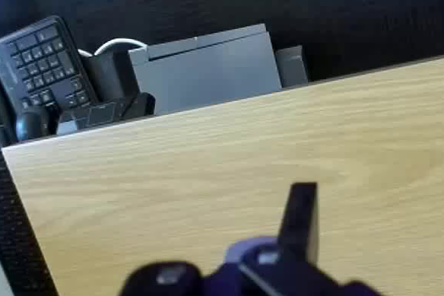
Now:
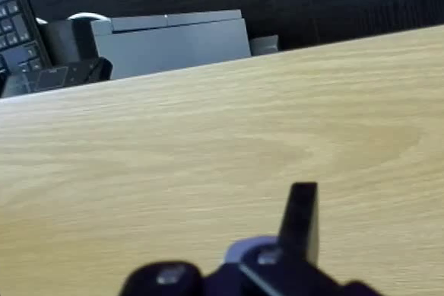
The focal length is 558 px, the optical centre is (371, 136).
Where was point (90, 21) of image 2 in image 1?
[128, 51]
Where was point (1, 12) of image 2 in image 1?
[47, 49]
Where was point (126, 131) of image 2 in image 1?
[173, 161]
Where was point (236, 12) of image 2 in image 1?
[261, 26]
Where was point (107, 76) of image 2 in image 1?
[151, 110]
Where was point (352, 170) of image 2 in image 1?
[383, 190]
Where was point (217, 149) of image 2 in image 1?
[257, 175]
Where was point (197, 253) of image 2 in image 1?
hidden
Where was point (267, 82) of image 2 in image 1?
[301, 113]
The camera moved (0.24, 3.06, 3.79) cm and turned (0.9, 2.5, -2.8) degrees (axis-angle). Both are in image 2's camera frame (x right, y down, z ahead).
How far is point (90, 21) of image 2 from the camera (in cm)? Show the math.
Match in image 1: (128, 51)
Lens distortion: small
With the camera's turn undone = (128, 51) rotated by (-0.9, -2.5, 2.8) degrees = (103, 46)
Parallax in y = 46 - 21 = 25 px
Pixels from centre = 46 - 136 = -90 px
Depth = (focal length * move down - pixels from centre * move ahead) / parallax = (558 * 3.06 - (-90) * 3.79) / 25 = (1707.48 - (-341.1)) / 25 = 2048.58 / 25 = 81.9 cm
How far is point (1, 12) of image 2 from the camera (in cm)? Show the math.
Match in image 1: (47, 49)
Lens distortion: small
With the camera's turn undone = (47, 49) rotated by (-0.9, -2.5, 2.8) degrees = (19, 39)
Parallax in y = 39 - 12 = 27 px
Pixels from centre = 39 - 136 = -97 px
Depth = (focal length * move down - pixels from centre * move ahead) / parallax = (558 * 3.06 - (-97) * 3.79) / 27 = (1707.48 - (-367.63)) / 27 = 2075.11 / 27 = 76.9 cm
